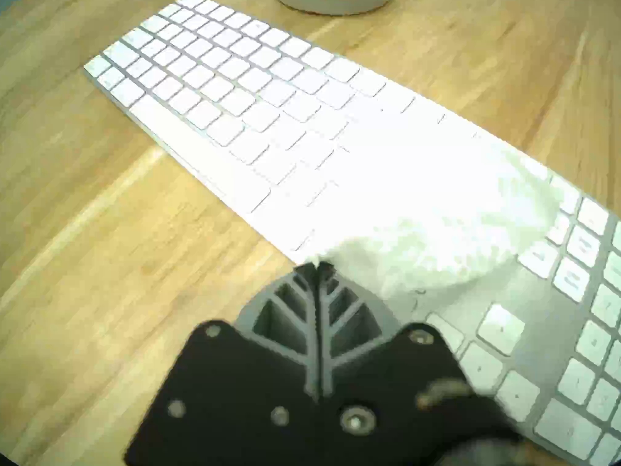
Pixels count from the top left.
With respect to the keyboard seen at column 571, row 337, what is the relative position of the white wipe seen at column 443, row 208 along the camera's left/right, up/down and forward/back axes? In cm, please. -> Left: 4.8 cm, then up: 5.3 cm, then forward: 2.8 cm
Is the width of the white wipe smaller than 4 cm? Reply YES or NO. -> NO
